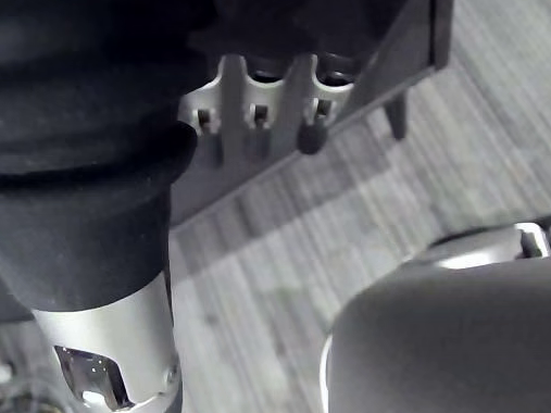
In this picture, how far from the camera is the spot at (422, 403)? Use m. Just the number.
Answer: 0.096
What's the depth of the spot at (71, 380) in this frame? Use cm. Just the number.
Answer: 8.8
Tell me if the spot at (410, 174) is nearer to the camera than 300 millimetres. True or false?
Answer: false
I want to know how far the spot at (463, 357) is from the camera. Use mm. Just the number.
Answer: 95
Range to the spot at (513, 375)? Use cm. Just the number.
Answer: 9.0
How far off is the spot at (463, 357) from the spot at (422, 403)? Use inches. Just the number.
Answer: 0.7
